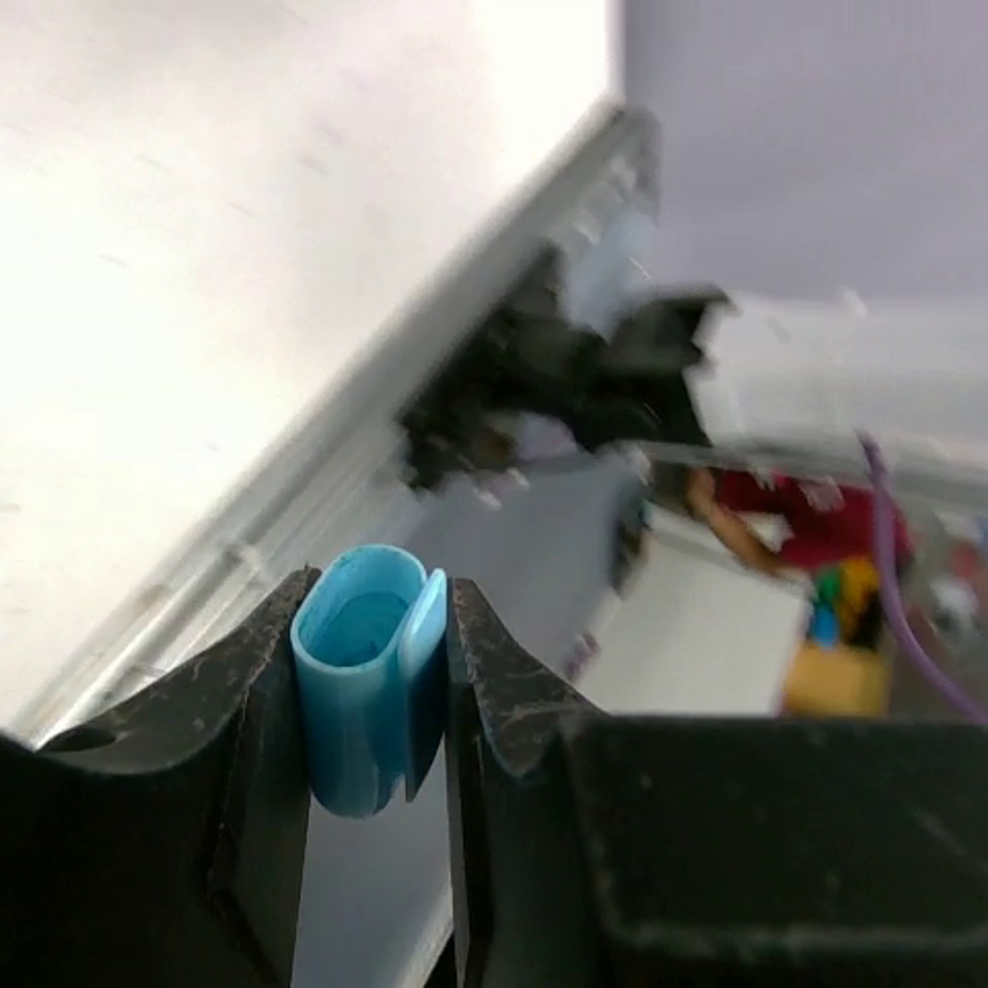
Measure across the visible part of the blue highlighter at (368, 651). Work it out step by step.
Physical span: about 4.1 cm
Endpoints: (368, 546), (368, 816)
Apparent span = 816 - 546 = 270 px
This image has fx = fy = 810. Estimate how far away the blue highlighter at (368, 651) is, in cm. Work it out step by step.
Depth = focal length * physical span / apparent span = 810 * 4.1 / 270 = 12.3 cm
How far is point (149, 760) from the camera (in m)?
0.066
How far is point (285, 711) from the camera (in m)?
0.104
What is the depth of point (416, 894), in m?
0.695
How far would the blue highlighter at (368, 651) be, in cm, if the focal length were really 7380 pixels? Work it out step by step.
Depth = focal length * physical span / apparent span = 7380 * 4.1 / 270 = 112.1 cm
